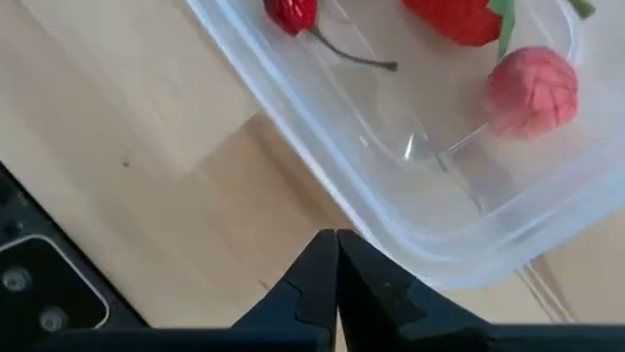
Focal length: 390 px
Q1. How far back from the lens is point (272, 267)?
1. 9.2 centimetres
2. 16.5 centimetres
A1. 2.

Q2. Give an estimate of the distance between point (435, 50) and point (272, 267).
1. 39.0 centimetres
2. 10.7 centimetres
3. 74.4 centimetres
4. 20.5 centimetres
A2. 2.

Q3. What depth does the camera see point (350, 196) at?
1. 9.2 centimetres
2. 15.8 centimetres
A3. 2.

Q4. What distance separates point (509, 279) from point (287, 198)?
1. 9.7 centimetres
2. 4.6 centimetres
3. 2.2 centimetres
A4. 1.

